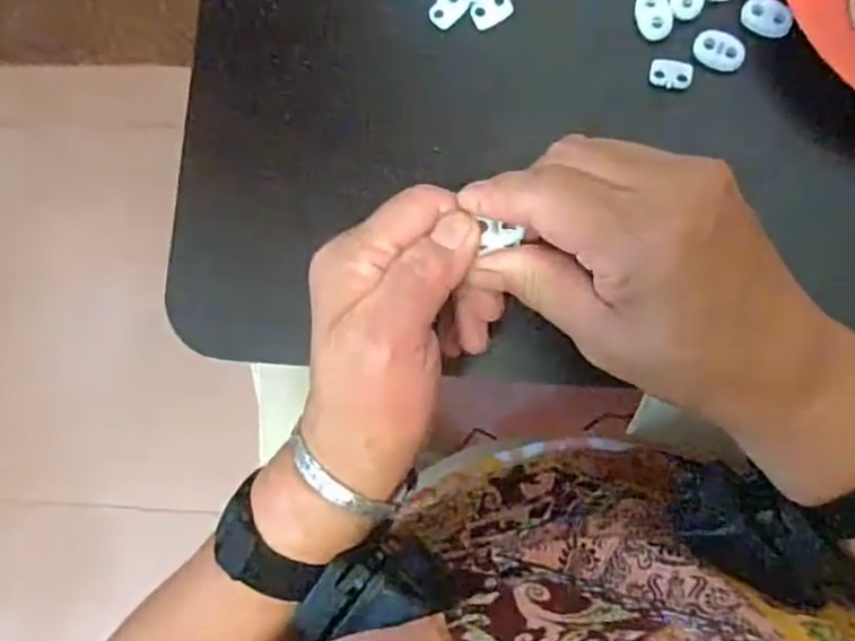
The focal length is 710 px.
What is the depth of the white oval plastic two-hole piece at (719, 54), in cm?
31.5
